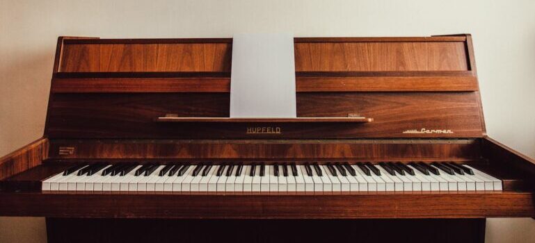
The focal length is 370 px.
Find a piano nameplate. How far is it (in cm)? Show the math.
Position in the image: (264, 130)
Endpoints: (247, 130), (282, 130)
Size in the image = 282 - 247 = 35 px
Actual size ≈ 11.0 cm
Distance from the camera = focal length · actual size / size in the image = 370 · 11.0 / 35 = 116.3 cm
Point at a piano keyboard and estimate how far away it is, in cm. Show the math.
Position in the image: (272, 179)
Endpoints: (42, 182), (498, 179)
Size in the image = √((498 - 42)² + (182 - 179)²) = 456 px
Actual size ≈ 121.9 cm
Distance from the camera = focal length · actual size / size in the image = 370 · 121.9 / 456 = 98.9 cm
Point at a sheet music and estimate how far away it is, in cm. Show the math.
Position in the image: (263, 76)
Endpoints: (263, 33), (263, 116)
Size in the image = 116 - 33 = 83 px
Actual size ≈ 26.7 cm
Distance from the camera = focal length · actual size / size in the image = 370 · 26.7 / 83 = 119.0 cm
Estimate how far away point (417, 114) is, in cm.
115.8
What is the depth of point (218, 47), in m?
1.223
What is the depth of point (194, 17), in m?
1.526
